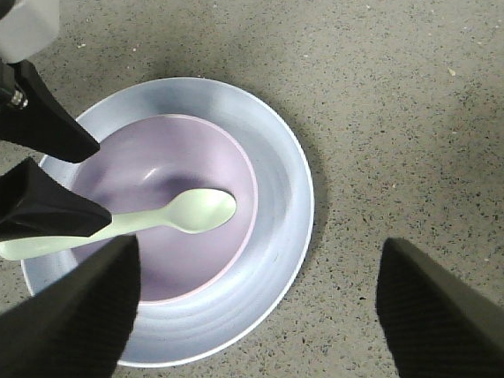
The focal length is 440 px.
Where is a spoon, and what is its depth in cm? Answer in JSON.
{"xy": [197, 210], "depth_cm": 33.3}
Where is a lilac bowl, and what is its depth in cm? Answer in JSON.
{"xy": [158, 157], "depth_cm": 35.1}
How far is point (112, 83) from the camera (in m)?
0.42
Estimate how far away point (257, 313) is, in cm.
29.5
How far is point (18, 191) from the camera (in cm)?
19.6
